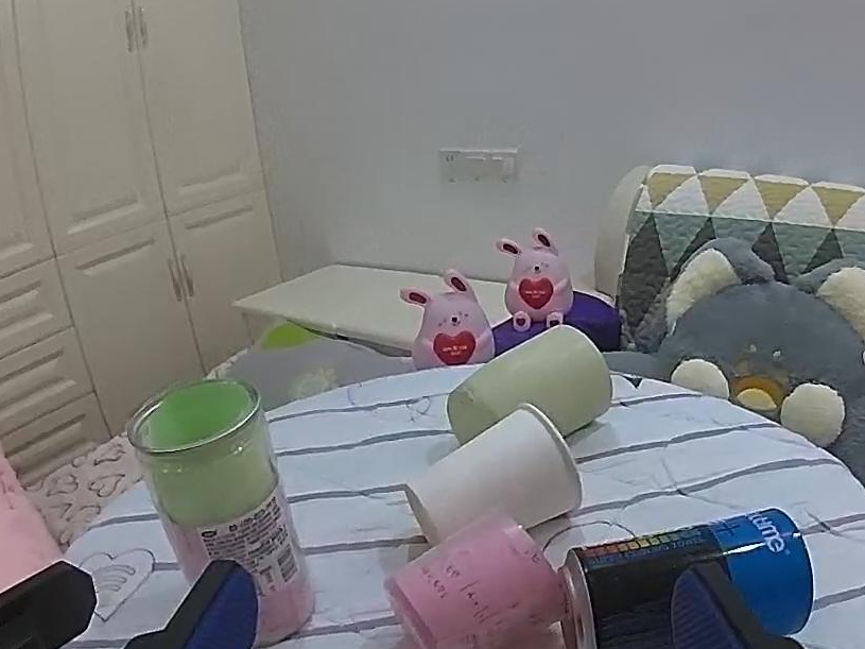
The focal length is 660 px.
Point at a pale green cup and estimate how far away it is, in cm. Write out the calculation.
Position in the image: (558, 371)
Edge pixels: (454, 433), (603, 359)
Apparent size = sqrt((603 - 454)**2 + (433 - 359)**2) = 166 px
Actual size ~ 12.2 cm
Depth = focal length * actual size / apparent size = 660 * 12.2 / 166 = 48.5 cm
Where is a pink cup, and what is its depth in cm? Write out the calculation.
Position in the image: (482, 586)
Edge pixels: (407, 628), (544, 556)
Apparent size = sqrt((544 - 407)**2 + (628 - 556)**2) = 155 px
Actual size ~ 7.1 cm
Depth = focal length * actual size / apparent size = 660 * 7.1 / 155 = 30.2 cm
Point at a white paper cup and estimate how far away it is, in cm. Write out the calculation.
Position in the image: (517, 472)
Edge pixels: (427, 539), (565, 444)
Apparent size = sqrt((565 - 427)**2 + (539 - 444)**2) = 168 px
Actual size ~ 9.6 cm
Depth = focal length * actual size / apparent size = 660 * 9.6 / 168 = 37.7 cm
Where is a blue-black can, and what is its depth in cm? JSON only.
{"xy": [618, 626], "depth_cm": 26.2}
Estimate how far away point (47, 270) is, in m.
1.638
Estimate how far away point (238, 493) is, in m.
0.292
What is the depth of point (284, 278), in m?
2.302
